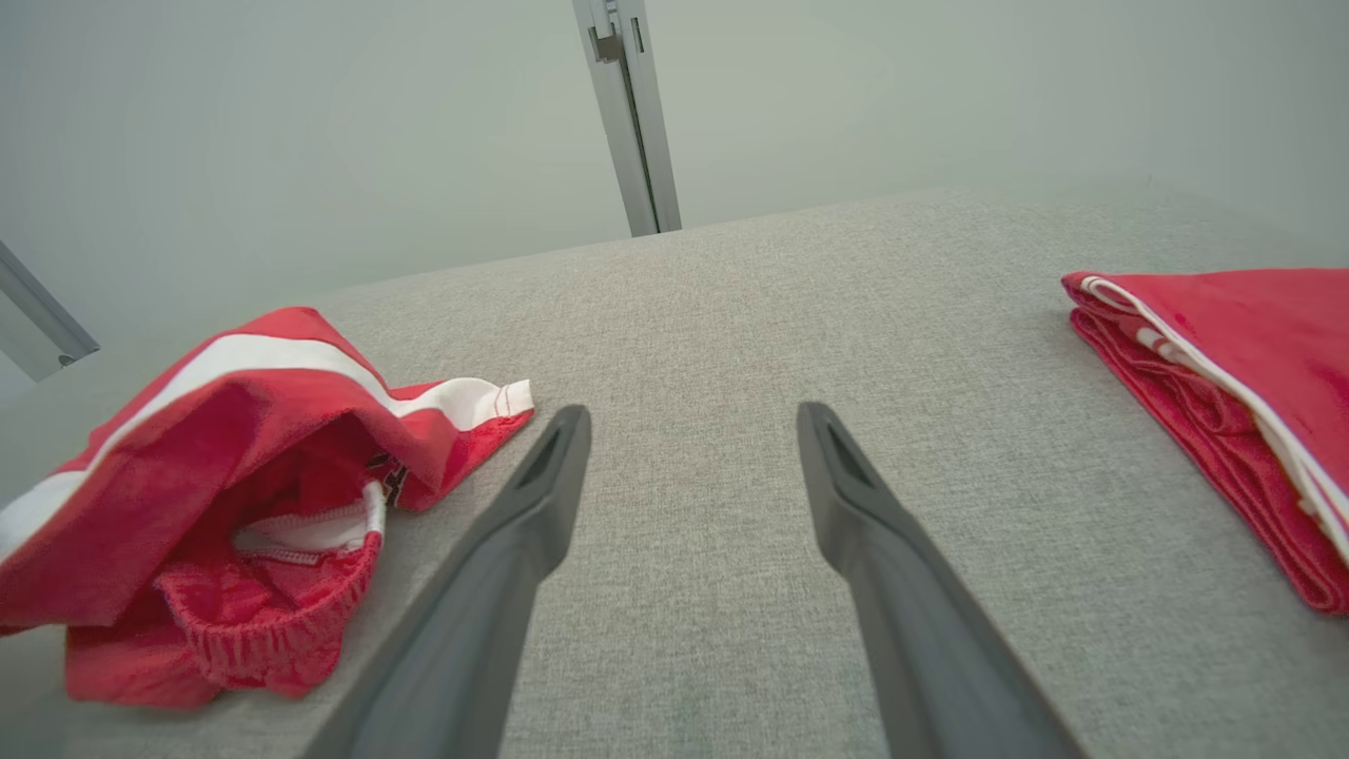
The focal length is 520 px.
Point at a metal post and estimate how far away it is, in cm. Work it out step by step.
Pixel: (627, 117)
Opposite edges: (602, 120), (661, 106)
Apparent size = sqrt((661 - 602)**2 + (120 - 106)**2) = 61 px
Physical size ~ 7.6 cm
Distance = focal length * physical size / apparent size = 520 * 7.6 / 61 = 64.8 cm
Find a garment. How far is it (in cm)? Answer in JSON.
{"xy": [210, 473], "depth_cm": 16.0}
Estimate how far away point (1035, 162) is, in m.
0.649
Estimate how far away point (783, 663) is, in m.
0.156
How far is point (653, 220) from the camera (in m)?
0.730
